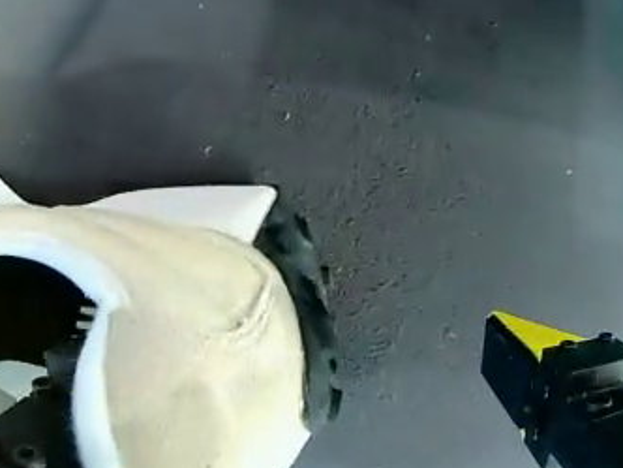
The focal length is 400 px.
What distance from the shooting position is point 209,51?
149 mm

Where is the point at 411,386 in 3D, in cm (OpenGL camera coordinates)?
(4.3, -6.9, -16.3)

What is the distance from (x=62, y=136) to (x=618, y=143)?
0.27m

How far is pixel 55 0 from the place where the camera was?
0.479 feet

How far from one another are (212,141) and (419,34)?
3.83 inches

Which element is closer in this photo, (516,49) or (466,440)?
(516,49)

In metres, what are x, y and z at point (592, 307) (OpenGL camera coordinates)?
(0.137, -0.042, -0.159)

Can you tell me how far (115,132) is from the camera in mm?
153

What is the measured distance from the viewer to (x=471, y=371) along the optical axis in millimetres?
162

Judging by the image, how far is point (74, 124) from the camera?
0.15m

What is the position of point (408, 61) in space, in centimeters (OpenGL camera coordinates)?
(3.9, 7.1, -14.8)

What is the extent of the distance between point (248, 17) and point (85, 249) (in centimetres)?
12.0

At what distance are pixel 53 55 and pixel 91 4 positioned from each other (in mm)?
31

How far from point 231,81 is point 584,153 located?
0.16 metres

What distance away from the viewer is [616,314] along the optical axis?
0.522 feet

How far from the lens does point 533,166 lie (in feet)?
0.50

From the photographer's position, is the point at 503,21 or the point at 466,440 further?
the point at 466,440

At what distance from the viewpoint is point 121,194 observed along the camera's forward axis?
0.15m

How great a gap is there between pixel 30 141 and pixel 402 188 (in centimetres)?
17.6

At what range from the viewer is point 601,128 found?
0.15m
